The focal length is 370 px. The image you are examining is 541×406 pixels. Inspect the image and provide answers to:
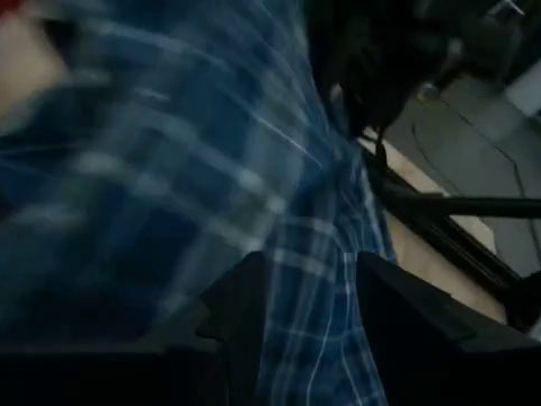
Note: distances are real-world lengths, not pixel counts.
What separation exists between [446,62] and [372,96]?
5.1 centimetres

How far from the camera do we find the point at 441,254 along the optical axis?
52.7 centimetres

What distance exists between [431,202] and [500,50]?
12.03 inches

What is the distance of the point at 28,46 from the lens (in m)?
0.359

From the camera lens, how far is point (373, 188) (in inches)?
20.25

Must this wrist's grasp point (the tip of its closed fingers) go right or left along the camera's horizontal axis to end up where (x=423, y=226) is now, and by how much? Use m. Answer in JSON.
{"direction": "right", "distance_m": 0.206}

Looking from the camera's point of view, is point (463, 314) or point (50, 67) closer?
point (463, 314)

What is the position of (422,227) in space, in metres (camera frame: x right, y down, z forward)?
(0.218, 0.035, 0.518)

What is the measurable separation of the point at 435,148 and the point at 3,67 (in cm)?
362.7

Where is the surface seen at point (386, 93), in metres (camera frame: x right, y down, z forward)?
(0.084, -0.079, 0.262)

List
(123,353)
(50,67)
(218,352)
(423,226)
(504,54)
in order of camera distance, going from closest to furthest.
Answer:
1. (123,353)
2. (218,352)
3. (504,54)
4. (50,67)
5. (423,226)

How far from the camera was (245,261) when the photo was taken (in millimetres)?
97

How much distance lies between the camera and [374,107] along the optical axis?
0.265m

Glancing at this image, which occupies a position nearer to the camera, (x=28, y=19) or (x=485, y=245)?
(x=28, y=19)

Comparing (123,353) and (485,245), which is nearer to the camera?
(123,353)

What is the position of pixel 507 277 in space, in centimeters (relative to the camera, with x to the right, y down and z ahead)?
(36.2, 11.4, 54.1)

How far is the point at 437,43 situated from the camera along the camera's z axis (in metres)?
0.229

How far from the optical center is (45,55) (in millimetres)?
363

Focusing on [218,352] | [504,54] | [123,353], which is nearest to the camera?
[123,353]

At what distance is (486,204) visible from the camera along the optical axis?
462 millimetres

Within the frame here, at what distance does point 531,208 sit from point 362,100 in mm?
318

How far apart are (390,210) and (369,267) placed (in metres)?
0.453

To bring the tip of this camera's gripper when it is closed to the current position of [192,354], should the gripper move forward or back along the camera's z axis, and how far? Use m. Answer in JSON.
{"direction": "back", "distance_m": 0.065}

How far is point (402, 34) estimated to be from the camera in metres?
0.241

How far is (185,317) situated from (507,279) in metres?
0.612

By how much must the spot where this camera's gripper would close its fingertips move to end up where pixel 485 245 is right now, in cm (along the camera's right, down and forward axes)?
(33.0, 4.7, 46.1)

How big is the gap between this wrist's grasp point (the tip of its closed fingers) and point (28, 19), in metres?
0.429
